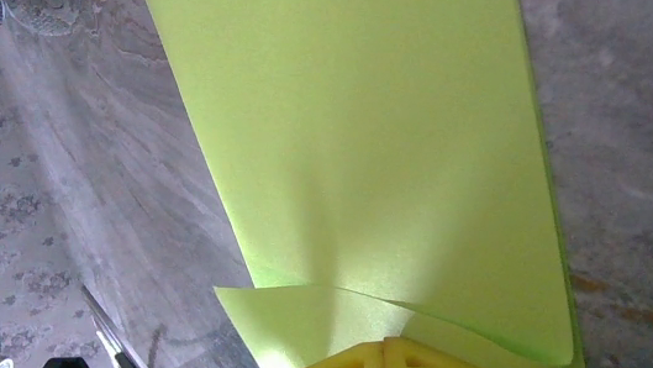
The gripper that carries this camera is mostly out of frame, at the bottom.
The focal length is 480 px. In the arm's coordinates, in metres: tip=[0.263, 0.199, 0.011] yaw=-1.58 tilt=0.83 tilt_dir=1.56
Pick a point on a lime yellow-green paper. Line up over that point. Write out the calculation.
Lime yellow-green paper: pixel (340, 26)
Spot straight below the gripper: (396, 357)
Offset right in the picture ≈ -0.012 m
Offset up in the picture ≈ 0.062 m
Picture right, in the arm's axes = (cos(yaw), sin(yaw)) = (cos(-1.58), sin(-1.58)) = (-0.009, -1.000)
Picture up, in the arm's axes = (-sin(yaw), cos(yaw)) = (1.000, -0.009)
Move = offset right × picture right + offset up × picture up = -0.012 × (-0.009, -1.000) + 0.062 × (1.000, -0.009) = (0.062, 0.011) m
Goal = tip + move = (0.263, 0.199) + (0.062, 0.011) = (0.325, 0.210) m
Length of the move = √(0.062² + 0.011²) = 0.063 m
Lined up before the move (within 0.02 m)? 0.063 ≥ 0.02, so no
